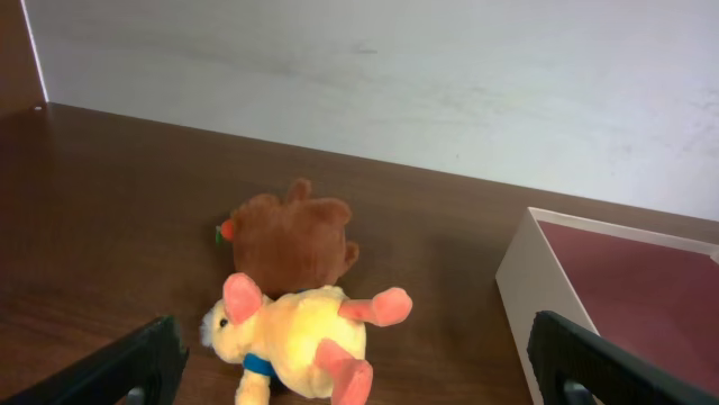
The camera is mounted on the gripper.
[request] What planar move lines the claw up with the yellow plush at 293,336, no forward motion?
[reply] left: 4.0 cm, down: 9.7 cm
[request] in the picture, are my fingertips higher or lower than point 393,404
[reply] higher
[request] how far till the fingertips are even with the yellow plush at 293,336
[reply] 9.1 cm
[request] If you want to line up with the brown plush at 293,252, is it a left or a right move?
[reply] left
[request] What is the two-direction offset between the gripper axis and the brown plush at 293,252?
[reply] left: 5.2 cm, down: 9.0 cm
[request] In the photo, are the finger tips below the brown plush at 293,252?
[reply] yes
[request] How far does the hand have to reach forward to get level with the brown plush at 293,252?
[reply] 17.1 cm
